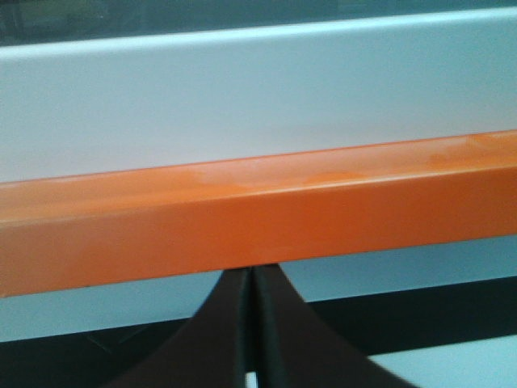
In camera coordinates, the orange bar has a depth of 107 millimetres.
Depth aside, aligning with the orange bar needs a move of 45 millimetres left and 19 millimetres up.
